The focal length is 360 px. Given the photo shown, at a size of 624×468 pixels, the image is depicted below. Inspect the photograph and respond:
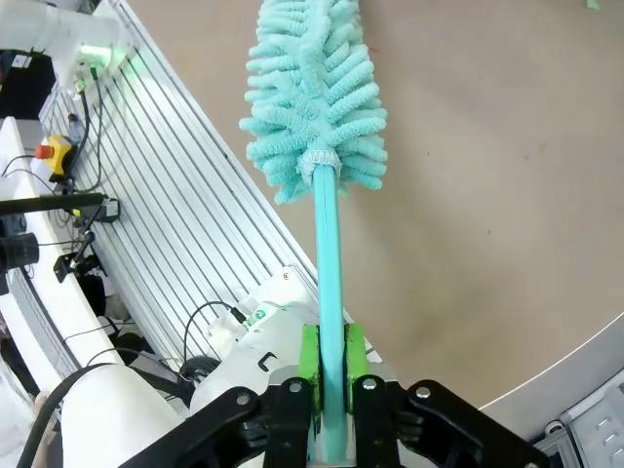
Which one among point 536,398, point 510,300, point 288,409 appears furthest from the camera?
point 536,398

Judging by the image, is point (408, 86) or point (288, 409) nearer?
point (288, 409)

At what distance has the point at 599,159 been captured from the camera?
0.265 meters

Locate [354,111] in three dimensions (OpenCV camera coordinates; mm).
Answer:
(24, -61, 155)

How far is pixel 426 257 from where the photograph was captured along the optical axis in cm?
37.3

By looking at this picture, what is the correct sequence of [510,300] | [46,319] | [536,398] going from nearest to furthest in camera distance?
1. [510,300]
2. [46,319]
3. [536,398]

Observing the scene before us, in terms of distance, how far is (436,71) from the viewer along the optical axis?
32.9cm

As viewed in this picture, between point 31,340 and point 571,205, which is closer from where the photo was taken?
point 571,205

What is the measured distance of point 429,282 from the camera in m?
0.376

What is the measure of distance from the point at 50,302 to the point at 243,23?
0.835 m

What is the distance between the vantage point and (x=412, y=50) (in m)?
0.335

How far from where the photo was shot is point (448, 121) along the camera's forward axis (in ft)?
1.099

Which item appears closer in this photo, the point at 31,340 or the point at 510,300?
the point at 510,300

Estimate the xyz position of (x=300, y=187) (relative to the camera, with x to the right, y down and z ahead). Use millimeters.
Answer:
(0, -26, 166)

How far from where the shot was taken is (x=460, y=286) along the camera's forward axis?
360mm

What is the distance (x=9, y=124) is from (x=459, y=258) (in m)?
1.155

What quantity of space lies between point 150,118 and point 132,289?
36.1 centimetres

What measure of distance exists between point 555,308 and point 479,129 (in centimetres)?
21.0

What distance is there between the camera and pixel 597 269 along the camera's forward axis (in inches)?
11.17

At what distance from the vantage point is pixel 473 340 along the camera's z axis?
0.363m

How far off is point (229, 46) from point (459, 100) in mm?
310

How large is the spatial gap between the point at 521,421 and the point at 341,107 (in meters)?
1.852

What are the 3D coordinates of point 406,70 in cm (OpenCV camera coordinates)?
(11.3, -18.7, 34.3)
